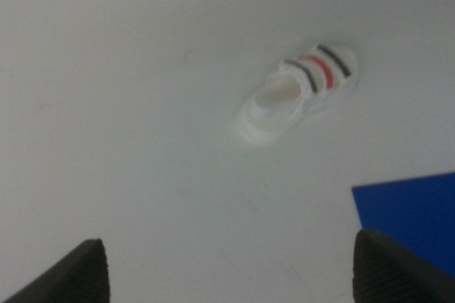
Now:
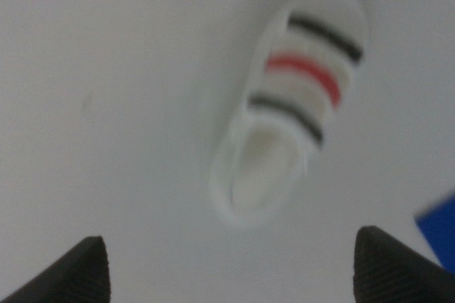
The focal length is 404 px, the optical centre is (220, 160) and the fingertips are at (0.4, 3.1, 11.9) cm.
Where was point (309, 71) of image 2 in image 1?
[321, 66]
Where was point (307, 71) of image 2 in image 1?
[320, 65]
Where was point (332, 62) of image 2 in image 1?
[334, 69]
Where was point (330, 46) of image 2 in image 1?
[335, 63]
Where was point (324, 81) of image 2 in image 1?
[326, 74]
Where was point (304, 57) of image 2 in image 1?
[320, 59]
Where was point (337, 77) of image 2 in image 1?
[334, 77]
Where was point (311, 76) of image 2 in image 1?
[321, 68]
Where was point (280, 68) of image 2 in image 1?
[307, 59]
